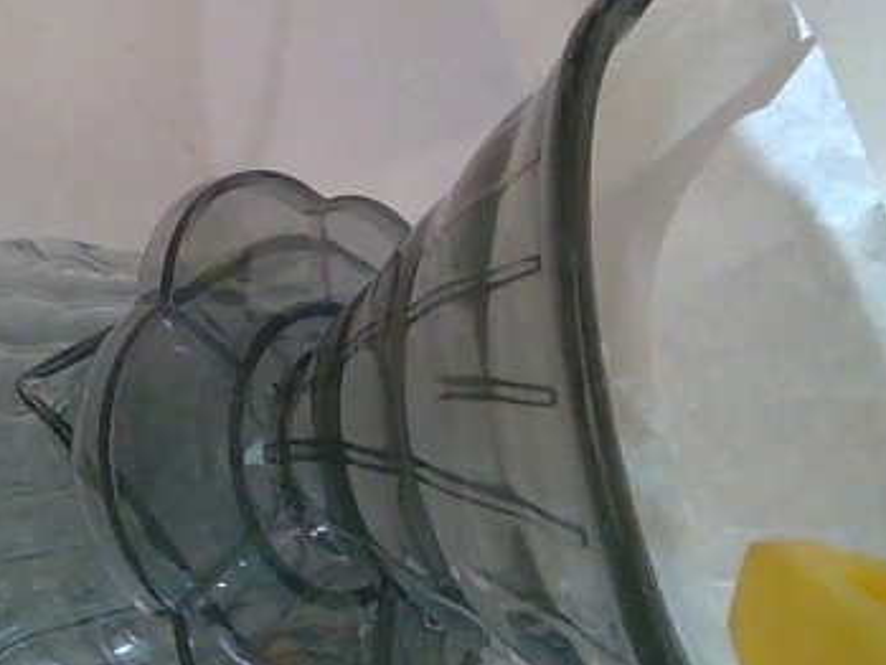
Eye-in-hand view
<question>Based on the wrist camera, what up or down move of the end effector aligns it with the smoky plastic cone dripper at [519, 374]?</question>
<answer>0.7 in up</answer>
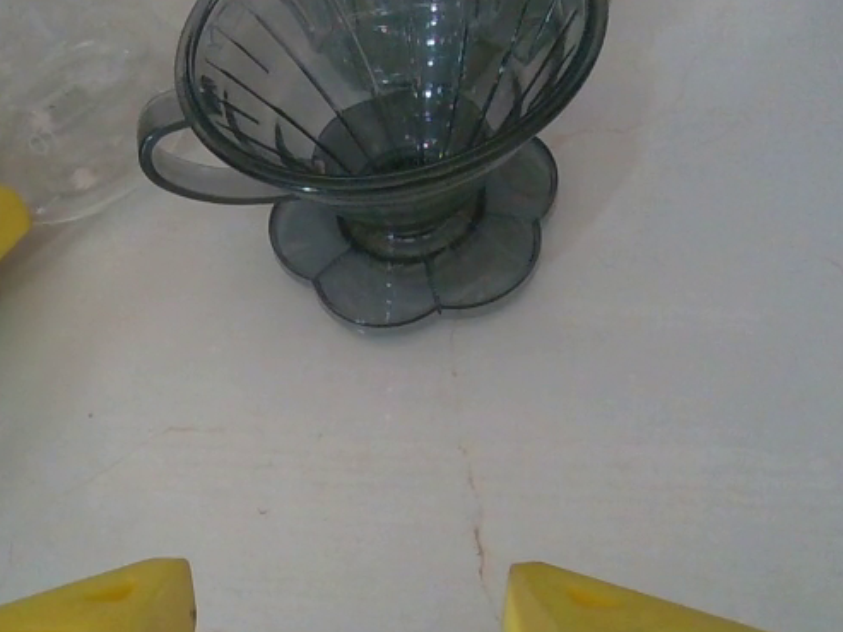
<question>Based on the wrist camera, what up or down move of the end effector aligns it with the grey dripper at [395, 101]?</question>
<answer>1.9 in up</answer>
